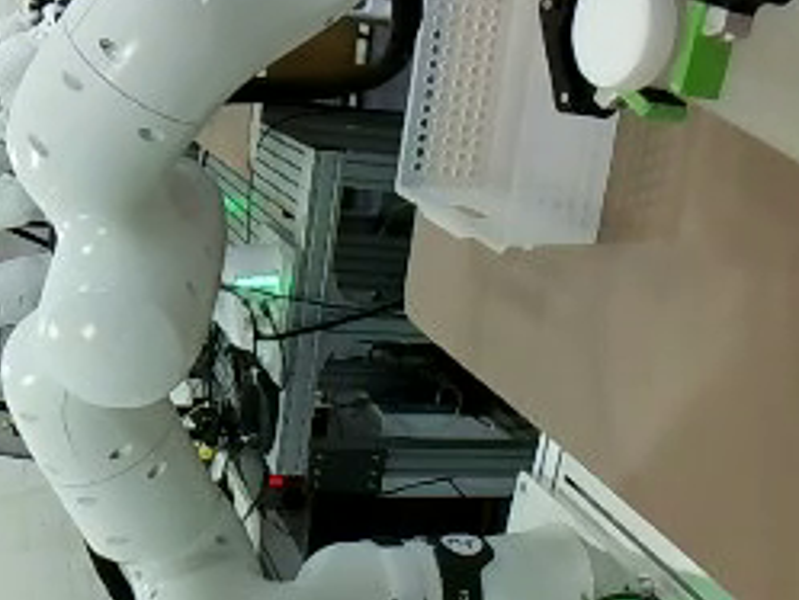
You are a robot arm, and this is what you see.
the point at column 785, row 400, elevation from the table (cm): 0
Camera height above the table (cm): 42
